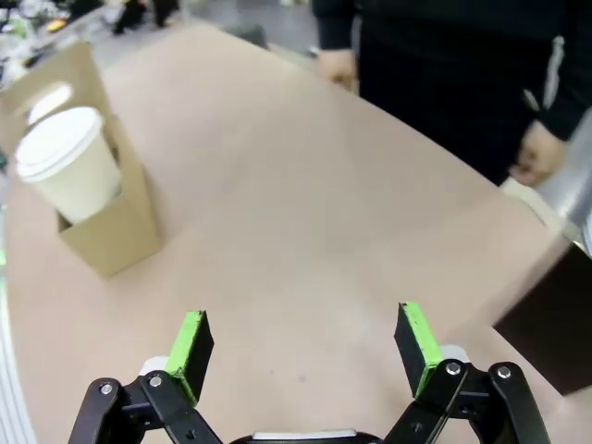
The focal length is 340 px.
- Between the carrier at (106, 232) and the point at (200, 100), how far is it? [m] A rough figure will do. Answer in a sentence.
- In the real scene, the point at (200, 100) and the carrier at (106, 232) are separated by 0.33 m, point to point.
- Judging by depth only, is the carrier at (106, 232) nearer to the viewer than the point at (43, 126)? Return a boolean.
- False
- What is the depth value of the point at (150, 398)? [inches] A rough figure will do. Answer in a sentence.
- Relative to the camera, the point at (150, 398) sits at a depth of 3 in.
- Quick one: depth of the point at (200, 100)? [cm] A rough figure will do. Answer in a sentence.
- The point at (200, 100) lies at roughly 54 cm from the camera.
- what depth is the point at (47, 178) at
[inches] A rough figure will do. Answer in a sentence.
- In camera coordinates, the point at (47, 178) has a depth of 9 in.
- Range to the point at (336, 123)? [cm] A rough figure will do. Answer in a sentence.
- Relative to the camera, the point at (336, 123) sits at a depth of 45 cm.
